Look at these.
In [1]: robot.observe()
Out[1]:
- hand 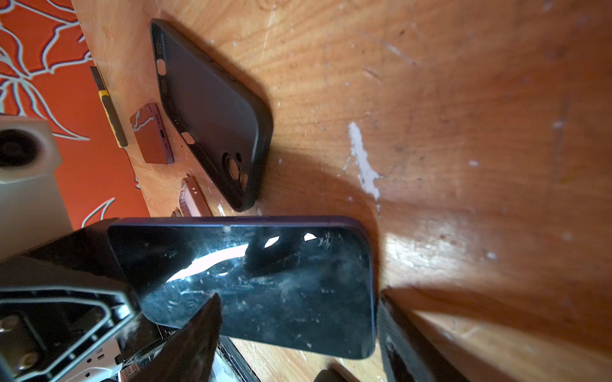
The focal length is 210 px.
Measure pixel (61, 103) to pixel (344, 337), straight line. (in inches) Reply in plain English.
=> The distance is about 31.5 in.
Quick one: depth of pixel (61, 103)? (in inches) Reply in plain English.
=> It's about 21.1 in away.
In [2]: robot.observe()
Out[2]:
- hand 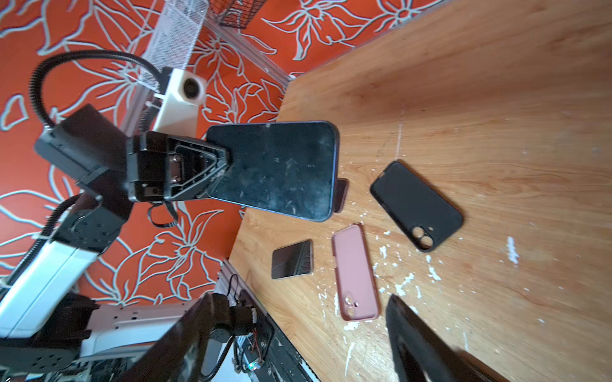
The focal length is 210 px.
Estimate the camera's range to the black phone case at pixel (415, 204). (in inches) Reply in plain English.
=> The depth is 13.7 in.
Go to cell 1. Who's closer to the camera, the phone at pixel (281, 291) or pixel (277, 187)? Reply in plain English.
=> That's the phone at pixel (281, 291).
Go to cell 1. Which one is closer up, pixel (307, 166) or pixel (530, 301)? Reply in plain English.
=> Pixel (530, 301) sits closer.
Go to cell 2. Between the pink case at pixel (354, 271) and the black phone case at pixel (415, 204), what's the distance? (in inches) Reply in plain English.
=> Somewhere around 6.0 in.
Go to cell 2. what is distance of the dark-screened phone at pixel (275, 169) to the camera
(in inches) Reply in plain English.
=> Close to 7.1 in.
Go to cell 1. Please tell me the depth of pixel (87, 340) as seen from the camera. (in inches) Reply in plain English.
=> Depth: 4.4 in.
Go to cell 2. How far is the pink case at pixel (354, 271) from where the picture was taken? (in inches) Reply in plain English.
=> I'd say 15.4 in.
